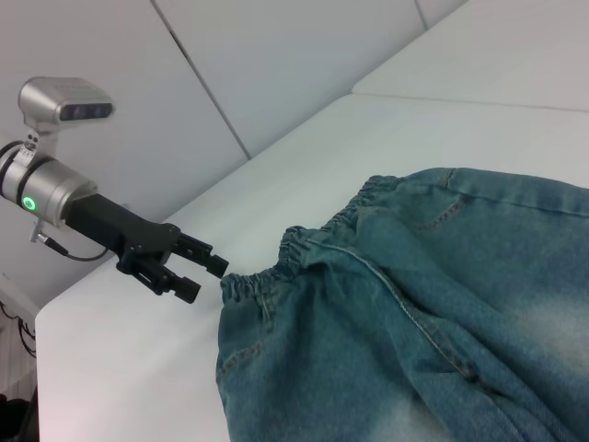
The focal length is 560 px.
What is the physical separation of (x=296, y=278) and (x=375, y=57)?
1.827 ft

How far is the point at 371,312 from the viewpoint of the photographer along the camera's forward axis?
0.453 metres

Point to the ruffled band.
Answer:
(268, 277)

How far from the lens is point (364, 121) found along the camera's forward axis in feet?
2.630

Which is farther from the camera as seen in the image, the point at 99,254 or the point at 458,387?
the point at 99,254

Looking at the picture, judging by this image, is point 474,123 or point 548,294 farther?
point 474,123

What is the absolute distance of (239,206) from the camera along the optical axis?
775 millimetres

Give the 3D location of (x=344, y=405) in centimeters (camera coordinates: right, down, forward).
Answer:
(3.1, 12.9, 39.3)

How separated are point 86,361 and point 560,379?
1.630 feet

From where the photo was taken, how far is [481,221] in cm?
47.0

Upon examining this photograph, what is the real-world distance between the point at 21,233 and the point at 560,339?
2.394ft

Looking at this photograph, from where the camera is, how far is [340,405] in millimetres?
396

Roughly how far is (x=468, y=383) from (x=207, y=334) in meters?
0.279

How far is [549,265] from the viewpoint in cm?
39.8

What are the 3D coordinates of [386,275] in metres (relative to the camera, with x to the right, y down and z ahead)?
(0.071, 0.044, 0.463)

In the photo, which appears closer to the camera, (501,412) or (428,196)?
(501,412)

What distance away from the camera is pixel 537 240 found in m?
0.421

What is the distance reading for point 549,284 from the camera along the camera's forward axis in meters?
0.386
